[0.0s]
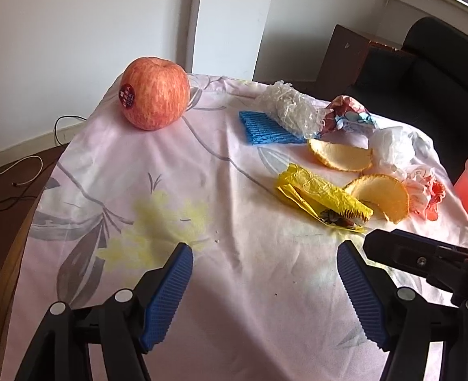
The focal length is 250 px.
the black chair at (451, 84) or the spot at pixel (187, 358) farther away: black chair at (451, 84)
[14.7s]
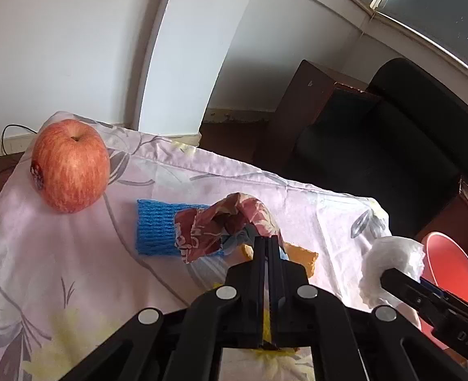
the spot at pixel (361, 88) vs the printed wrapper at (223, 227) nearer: printed wrapper at (223, 227)
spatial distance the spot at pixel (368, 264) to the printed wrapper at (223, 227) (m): 0.13
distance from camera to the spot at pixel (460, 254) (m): 0.34
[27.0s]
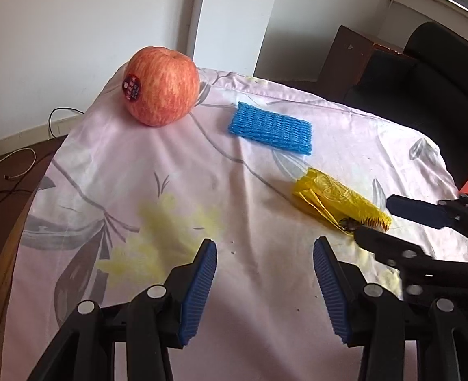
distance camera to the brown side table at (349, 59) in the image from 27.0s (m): 0.78
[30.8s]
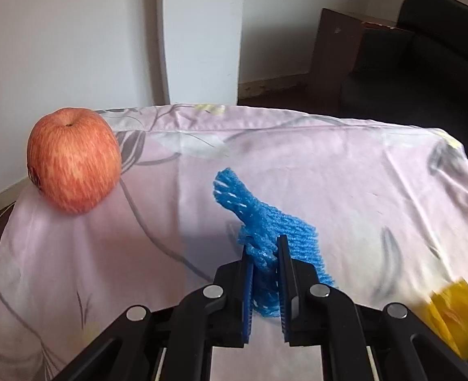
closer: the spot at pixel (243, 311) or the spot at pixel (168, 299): spot at pixel (243, 311)
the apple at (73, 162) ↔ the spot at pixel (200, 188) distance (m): 0.10
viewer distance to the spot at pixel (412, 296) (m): 0.13
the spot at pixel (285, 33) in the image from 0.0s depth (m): 1.10
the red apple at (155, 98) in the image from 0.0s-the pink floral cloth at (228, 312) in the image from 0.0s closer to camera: pink floral cloth
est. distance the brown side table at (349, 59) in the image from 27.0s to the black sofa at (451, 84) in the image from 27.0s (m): 0.59
